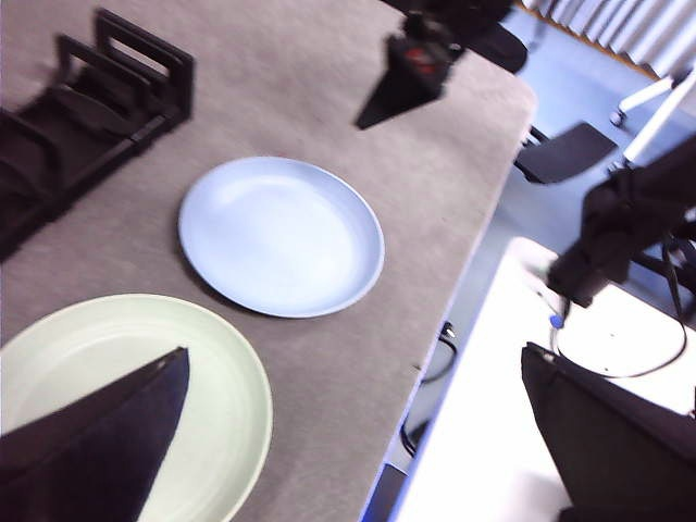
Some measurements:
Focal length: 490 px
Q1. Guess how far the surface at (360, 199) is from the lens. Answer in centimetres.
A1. 55 centimetres

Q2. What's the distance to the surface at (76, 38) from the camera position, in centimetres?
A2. 60 centimetres

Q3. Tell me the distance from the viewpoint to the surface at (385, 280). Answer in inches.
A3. 20 inches

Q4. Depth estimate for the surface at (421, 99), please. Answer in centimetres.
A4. 38 centimetres

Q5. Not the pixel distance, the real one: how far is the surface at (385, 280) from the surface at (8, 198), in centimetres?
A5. 35 centimetres

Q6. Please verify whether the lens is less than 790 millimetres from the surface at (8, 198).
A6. yes

